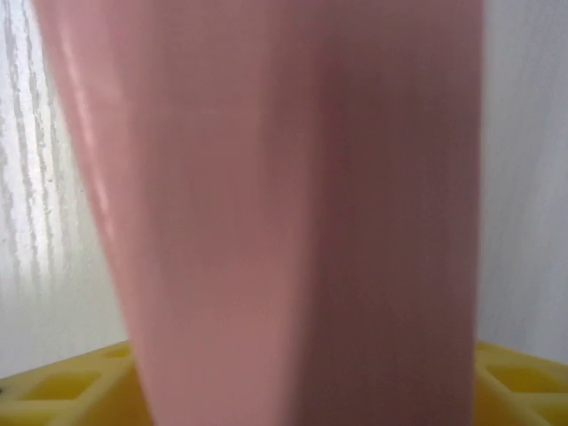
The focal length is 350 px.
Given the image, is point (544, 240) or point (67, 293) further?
point (544, 240)

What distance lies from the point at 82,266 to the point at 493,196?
0.563 feet

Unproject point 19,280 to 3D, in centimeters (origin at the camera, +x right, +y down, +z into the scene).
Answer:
(-9.7, 2.4, 12.5)

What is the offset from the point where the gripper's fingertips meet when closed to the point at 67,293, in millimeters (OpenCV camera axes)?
(-83, -5, 35)

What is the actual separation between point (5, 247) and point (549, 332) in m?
0.250

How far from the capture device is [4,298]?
126 millimetres

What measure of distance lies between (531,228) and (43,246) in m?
0.205

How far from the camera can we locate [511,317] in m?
0.173

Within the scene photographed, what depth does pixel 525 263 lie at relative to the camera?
0.542ft

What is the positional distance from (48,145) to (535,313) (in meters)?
0.228

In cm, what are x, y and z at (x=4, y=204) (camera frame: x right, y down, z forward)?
(-9.6, -0.3, 11.8)

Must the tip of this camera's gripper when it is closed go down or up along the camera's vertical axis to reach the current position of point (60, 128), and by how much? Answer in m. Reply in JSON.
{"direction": "up", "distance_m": 0.064}

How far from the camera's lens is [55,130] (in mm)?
115

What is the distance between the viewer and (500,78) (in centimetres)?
13.9

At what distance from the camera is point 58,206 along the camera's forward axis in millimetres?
121

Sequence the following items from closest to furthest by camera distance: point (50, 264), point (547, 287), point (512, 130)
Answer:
1. point (50, 264)
2. point (512, 130)
3. point (547, 287)

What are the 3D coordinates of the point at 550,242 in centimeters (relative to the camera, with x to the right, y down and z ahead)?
(12.7, 1.4, 16.5)

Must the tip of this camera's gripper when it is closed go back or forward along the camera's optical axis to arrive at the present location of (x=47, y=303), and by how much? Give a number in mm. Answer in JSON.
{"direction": "forward", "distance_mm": 35}

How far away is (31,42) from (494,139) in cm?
17.4

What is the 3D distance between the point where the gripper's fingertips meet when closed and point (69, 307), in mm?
91

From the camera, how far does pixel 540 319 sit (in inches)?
6.96

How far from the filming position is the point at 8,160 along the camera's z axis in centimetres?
11.5

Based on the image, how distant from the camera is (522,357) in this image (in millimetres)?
74

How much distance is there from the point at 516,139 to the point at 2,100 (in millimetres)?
194

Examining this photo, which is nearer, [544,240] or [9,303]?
[9,303]

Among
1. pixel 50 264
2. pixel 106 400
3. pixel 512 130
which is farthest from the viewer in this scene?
pixel 512 130

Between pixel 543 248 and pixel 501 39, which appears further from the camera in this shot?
pixel 543 248
